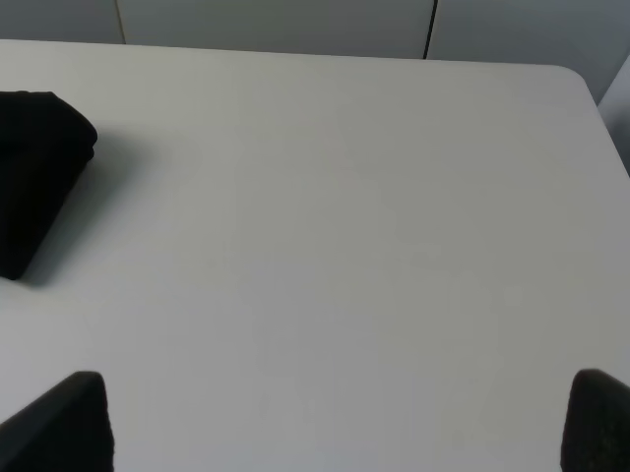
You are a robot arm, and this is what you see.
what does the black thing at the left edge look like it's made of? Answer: it looks like some kind of soft black fabric.
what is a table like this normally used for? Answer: it's normally used for putting things on while you work or eat.
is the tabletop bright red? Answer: no, it's a plain whitish grey.
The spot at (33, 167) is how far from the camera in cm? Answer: 44.0
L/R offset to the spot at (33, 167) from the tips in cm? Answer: 19.8 left
